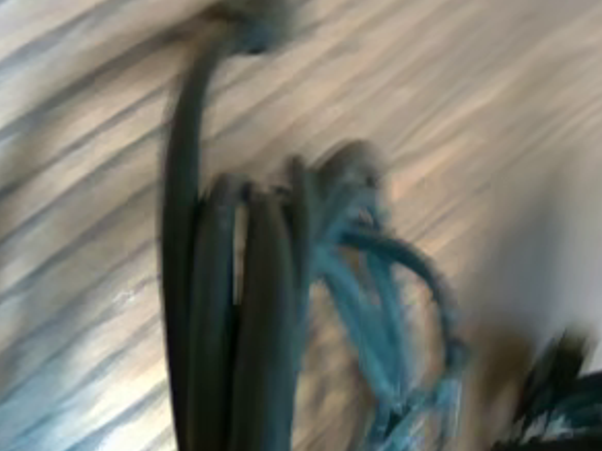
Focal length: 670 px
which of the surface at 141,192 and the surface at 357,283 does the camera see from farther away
The surface at 357,283
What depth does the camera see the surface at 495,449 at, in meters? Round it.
0.26 m
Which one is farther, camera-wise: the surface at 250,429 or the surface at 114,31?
The surface at 114,31
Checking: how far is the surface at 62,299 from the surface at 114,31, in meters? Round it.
0.05 m
